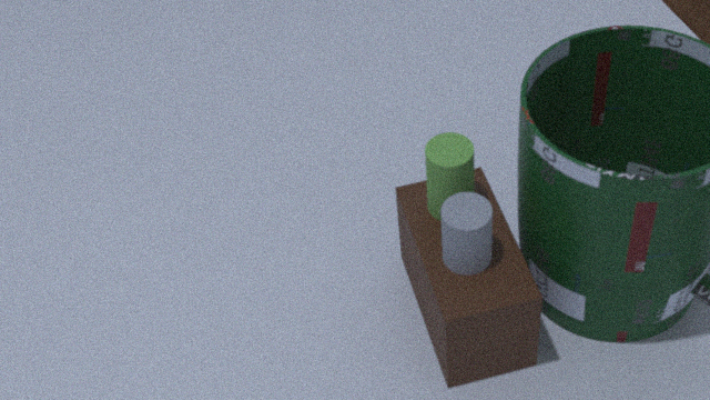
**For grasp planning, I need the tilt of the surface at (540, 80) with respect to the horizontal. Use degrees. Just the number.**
90

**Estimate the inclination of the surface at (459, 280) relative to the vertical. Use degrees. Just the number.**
88

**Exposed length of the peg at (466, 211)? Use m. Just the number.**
0.026

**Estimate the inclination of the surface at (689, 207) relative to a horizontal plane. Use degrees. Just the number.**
90

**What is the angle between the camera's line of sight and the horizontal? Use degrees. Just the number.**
47

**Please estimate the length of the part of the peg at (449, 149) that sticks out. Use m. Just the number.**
0.031

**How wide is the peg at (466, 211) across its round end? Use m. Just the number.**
0.018

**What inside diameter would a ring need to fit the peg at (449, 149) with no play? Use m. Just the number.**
0.018

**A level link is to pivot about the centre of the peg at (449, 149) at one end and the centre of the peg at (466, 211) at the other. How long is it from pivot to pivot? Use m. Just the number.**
0.027

